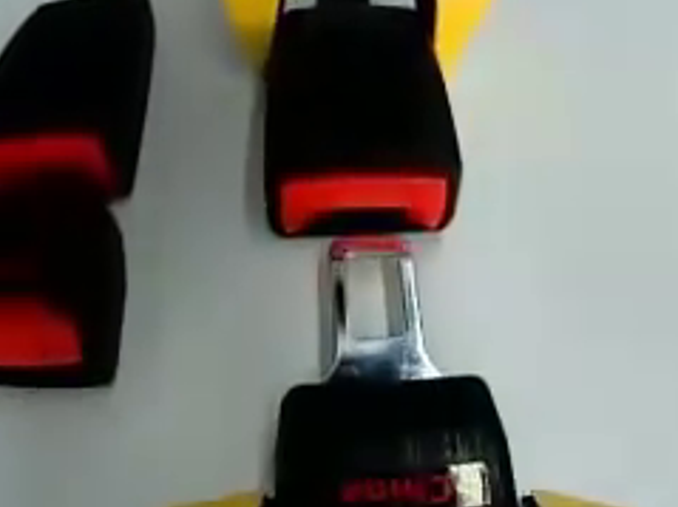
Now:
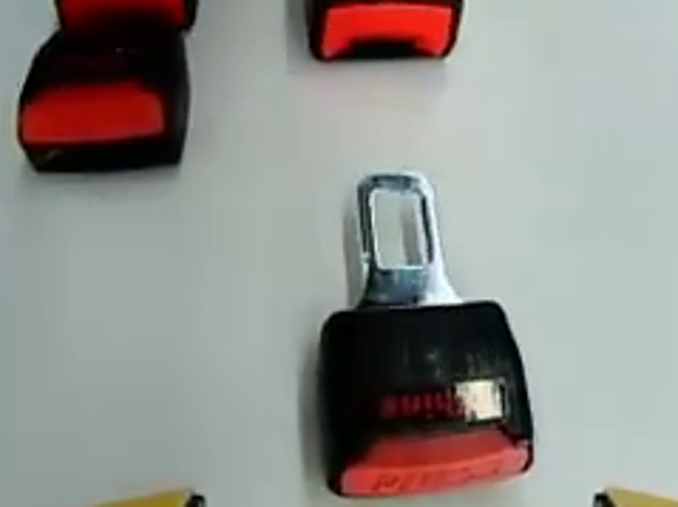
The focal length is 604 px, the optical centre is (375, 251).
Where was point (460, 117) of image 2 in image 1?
[461, 309]
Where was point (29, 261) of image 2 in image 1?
out of view
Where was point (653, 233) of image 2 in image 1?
out of view
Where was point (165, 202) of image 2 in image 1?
[101, 427]
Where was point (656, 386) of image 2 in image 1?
out of view
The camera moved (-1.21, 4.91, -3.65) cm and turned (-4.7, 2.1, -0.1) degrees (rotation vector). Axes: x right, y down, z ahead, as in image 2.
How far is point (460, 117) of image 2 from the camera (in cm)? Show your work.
In image 1: (461, 309)
Lens distortion: small
Without the rotation = (461, 309) rotated by (4.7, -2.1, 0.1) degrees = (438, 259)
Disparity in y = 259 - 117 = 142 px
Pixels from centre = 259 - 251 = 8 px
Depth = (focal length · move down - pixels from centre · move ahead) / disparity = (604 · 4.91 - 8 · (-3.65)) / 142 = (2965.64 - (-29.2)) / 142 = 2994.84 / 142 = 21.1 cm
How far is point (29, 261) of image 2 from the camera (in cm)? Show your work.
In image 1: out of view, so can't triangulate
Depth ≈ 16.3 cm
